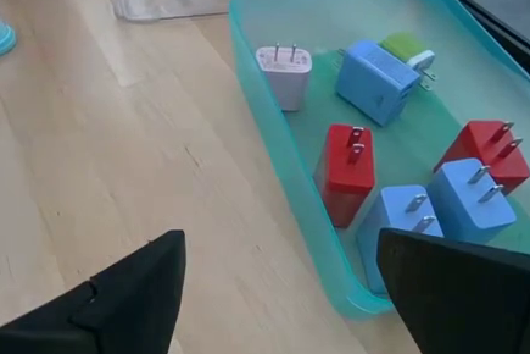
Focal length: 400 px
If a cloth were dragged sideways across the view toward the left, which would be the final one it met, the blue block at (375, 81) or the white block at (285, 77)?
the white block
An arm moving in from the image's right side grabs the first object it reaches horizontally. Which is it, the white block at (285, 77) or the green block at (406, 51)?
the green block
